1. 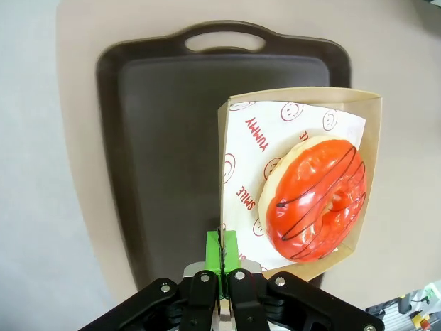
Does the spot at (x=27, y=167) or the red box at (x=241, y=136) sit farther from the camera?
the spot at (x=27, y=167)
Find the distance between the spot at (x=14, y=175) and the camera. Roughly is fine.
46 inches
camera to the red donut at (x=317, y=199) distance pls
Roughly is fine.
6 inches
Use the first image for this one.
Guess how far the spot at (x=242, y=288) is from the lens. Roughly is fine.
4 inches
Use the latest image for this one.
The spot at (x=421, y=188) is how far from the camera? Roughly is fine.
13 inches
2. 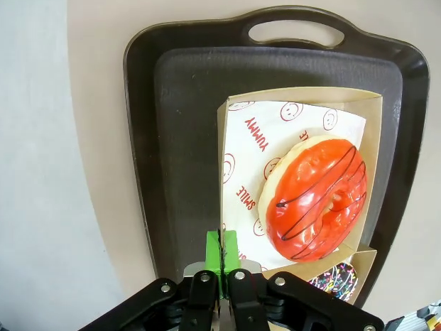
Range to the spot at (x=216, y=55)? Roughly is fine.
8 inches
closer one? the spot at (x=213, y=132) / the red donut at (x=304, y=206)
the red donut at (x=304, y=206)
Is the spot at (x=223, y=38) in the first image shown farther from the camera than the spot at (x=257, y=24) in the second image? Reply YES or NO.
YES
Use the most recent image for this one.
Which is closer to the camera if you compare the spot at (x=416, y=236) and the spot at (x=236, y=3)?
the spot at (x=236, y=3)
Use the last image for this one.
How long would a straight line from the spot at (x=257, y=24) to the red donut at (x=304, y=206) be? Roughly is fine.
6 inches
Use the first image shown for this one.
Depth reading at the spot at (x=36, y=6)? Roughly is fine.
9 inches
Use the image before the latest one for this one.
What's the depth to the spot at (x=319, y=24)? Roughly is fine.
10 inches
